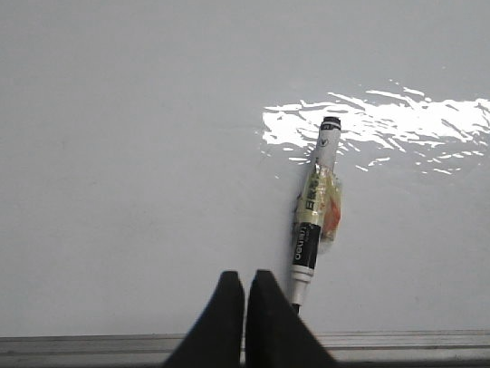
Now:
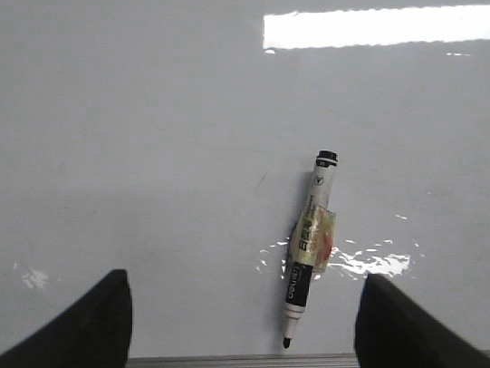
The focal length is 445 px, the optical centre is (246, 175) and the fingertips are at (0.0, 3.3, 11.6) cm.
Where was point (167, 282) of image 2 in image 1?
[166, 253]
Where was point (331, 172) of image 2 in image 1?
[335, 135]
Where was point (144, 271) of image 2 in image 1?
[143, 241]
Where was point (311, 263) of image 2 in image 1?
[319, 223]
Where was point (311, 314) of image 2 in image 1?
[320, 286]
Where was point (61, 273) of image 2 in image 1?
[55, 242]
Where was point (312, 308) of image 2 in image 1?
[320, 279]
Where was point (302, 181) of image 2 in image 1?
[307, 155]
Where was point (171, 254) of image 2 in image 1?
[172, 224]
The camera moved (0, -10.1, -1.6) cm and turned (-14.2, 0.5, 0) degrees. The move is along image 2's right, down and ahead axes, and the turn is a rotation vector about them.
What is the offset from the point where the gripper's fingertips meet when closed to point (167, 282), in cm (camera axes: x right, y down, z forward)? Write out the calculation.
In image 1: (166, 253)
Lens distortion: small
With the camera's turn undone = (166, 253) rotated by (14.2, -0.5, 0) degrees = (163, 142)
Parallax in y = 142 - 282 = -140 px
Pixels from centre = 142 - 175 = -33 px
Depth = (focal length · move down - pixels from centre · move ahead) / parallax = (445 · (-10.1) - (-33) · (-1.6)) / (-140) = (-4494.5 - 52.8) / (-140) = -4547.3 / (-140) = 32.5 cm
Right of the camera = (x - centre x) · depth / focal length = (167 - 246) · 32.5 / 445 = -5.8 cm
Down from the camera = (y - centre y) · depth / focal length = (282 - 175) · 32.5 / 445 = 7.8 cm
Offset = (right, down, depth) - fingertips = (-5.8, 7.8, 32.5) - (0.0, 3.3, 11.6) = (-5.8, 4.5, 20.9) cm
Would the fingertips close on that exact spot? no
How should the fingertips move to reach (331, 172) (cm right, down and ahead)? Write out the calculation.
In image 1: (335, 135)
Lens distortion: small
With the camera's turn undone = (335, 135) rotated by (14.2, -0.5, 0) degrees = (336, 19)
Parallax in y = 19 - 172 = -153 px
Pixels from centre = 19 - 175 = -156 px
Depth = (focal length · move down - pixels from centre · move ahead) / parallax = (445 · (-10.1) - (-156) · (-1.6)) / (-153) = (-4494.5 - 249.6) / (-153) = -4744.1 / (-153) = 31.0 cm
Right of the camera = (x - centre x) · depth / focal length = (331 - 246) · 31.0 / 445 = 5.9 cm
Down from the camera = (y - centre y) · depth / focal length = (172 - 175) · 31.0 / 445 = -0.2 cm
Offset = (right, down, depth) - fingertips = (5.9, -0.2, 31.0) - (0.0, 3.3, 11.6) = (5.9, -3.5, 19.4) cm
Would the fingertips close on that exact spot? no
